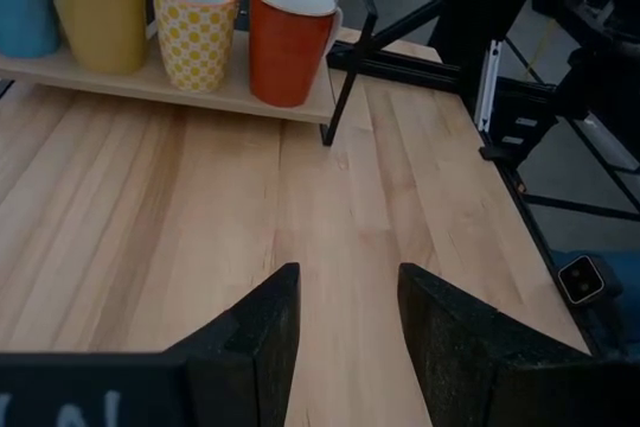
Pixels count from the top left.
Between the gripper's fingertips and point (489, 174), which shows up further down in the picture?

the gripper's fingertips

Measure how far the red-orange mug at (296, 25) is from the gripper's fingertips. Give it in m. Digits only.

0.351

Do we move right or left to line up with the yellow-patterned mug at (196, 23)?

left

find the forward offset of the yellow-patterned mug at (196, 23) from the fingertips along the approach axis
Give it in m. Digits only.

0.336

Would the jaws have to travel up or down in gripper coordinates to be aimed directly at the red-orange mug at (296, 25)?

up

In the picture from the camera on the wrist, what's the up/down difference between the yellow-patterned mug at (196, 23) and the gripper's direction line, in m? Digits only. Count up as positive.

0.109

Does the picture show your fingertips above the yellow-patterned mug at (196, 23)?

no

